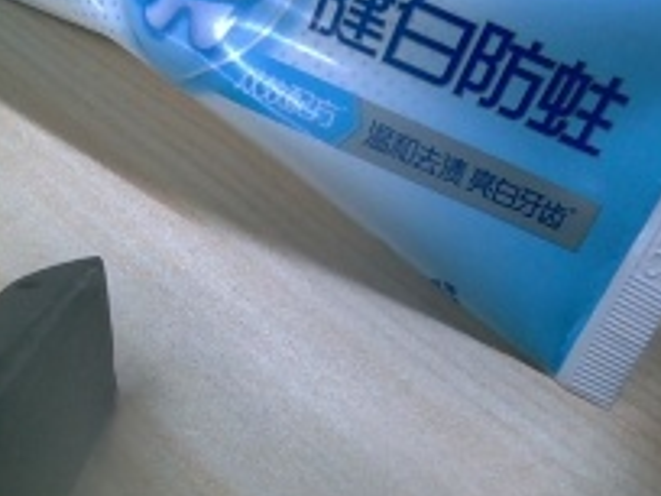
How much distance separates the camera from point <452, 429> in m?

0.096 m.

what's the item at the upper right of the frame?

a toothpaste tube

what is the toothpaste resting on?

a light wood-look surface

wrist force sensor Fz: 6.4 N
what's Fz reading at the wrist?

6.4 N

Which is further off, the tube at <416, 108> or point <166, 163>?

Point <166, 163>.

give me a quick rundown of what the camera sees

A blue toothpaste tube with Chinese text lies on a light wood-look surface, with a dark gray piece, probably a gripper finger, at the lower left.

